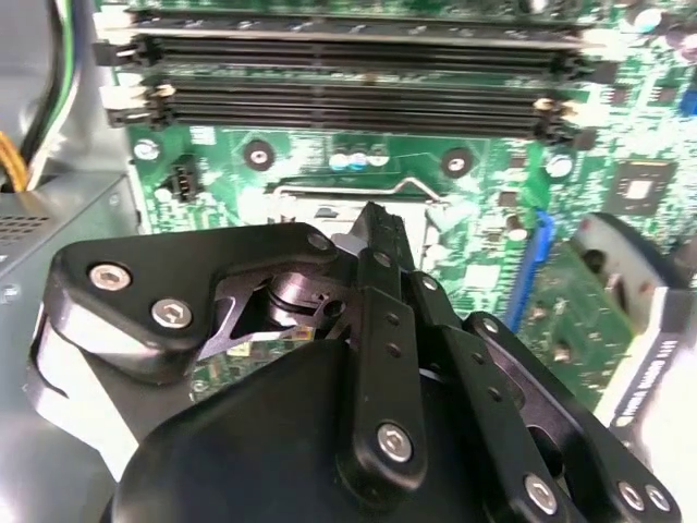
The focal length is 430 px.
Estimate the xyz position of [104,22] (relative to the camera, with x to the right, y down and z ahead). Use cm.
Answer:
(-7.0, -6.8, 12.3)

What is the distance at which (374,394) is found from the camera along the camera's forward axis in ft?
0.229

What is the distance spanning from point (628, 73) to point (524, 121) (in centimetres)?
3.8

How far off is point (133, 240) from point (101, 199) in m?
0.100

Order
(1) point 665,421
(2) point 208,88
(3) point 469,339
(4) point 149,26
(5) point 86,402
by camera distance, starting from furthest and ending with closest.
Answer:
(1) point 665,421
(2) point 208,88
(4) point 149,26
(3) point 469,339
(5) point 86,402

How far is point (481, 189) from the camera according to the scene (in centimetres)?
17.0

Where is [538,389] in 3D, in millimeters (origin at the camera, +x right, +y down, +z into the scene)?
(45, 31, 101)

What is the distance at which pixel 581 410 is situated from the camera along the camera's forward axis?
97 millimetres

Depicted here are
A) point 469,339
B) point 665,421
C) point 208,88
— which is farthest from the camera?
point 665,421

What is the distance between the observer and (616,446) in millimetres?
89

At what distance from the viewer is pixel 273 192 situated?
17.3cm

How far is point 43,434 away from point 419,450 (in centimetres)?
13.2

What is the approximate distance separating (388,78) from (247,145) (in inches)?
2.26

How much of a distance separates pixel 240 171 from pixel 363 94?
57 millimetres

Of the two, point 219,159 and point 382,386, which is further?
point 219,159

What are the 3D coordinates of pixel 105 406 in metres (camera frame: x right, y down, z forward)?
(-0.037, 0.023, 0.066)

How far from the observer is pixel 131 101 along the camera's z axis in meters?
0.140

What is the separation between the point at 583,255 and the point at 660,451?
0.151m

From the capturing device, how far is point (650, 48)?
0.462 feet

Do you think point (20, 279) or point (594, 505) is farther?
point (20, 279)

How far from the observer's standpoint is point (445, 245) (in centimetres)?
18.4

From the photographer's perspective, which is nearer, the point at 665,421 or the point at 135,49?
the point at 135,49

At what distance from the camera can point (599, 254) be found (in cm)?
13.9
